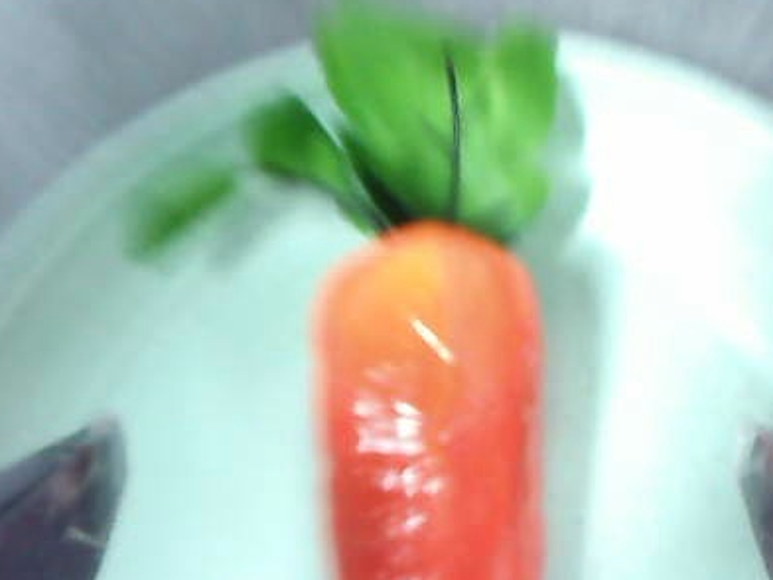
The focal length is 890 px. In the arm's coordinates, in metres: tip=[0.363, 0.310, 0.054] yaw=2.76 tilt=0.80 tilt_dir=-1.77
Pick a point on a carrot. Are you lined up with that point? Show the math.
Carrot: at (432, 431)
Where the gripper would land if lowered vertically: (437, 442)
Gap right in the image ≈ -0.002 m
Gap up in the image ≈ 0.001 m
Image right, in the arm's axes = (cos(yaw), sin(yaw)) = (cos(2.76), sin(2.76)) = (-0.928, 0.372)
Image up, in the arm's axes = (-sin(yaw), cos(yaw)) = (-0.372, -0.928)
Move = gap right · image right + gap up · image up = -0.002 · (-0.928, 0.372) + 0.001 · (-0.372, -0.928) = (0.001, -0.002) m
New position = tip + move = (0.363, 0.310) + (0.001, -0.002) = (0.364, 0.308) m
Distance to move = √(0.001² + (-0.002)²) = 0.002 m
Lined up (within 0.02 m)? 0.002 < 0.02, so yes
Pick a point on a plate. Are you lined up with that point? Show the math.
Plate: at (738, 354)
Where the gripper would land if lowered vertically: (437, 442)
Gap right in the image ≈ 0.051 m
Gap up in the image ≈ 0.024 m
Image right, in the arm's axes = (cos(yaw), sin(yaw)) = (cos(2.76), sin(2.76)) = (-0.928, 0.372)
Image up, in the arm's axes = (-sin(yaw), cos(yaw)) = (-0.372, -0.928)
Move = gap right · image right + gap up · image up = 0.051 · (-0.928, 0.372) + 0.024 · (-0.372, -0.928) = (-0.056, -0.003) m
New position = tip + move = (0.363, 0.310) + (-0.056, -0.003) = (0.307, 0.307) m
Distance to move = √((-0.056)² + (-0.003)²) = 0.056 m
Lined up (within 0.02 m)? 0.056 ≥ 0.02, so no
